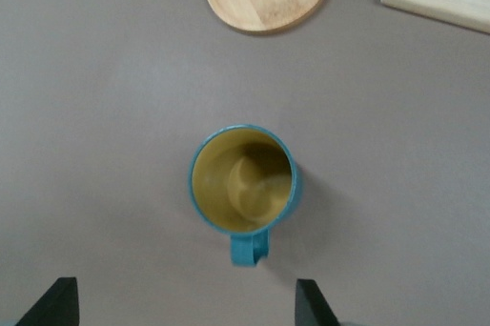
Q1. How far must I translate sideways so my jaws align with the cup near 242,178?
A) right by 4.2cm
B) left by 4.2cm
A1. A) right by 4.2cm

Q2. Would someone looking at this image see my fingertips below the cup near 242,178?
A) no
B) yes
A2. B) yes

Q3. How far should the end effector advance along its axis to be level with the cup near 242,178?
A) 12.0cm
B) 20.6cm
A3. B) 20.6cm

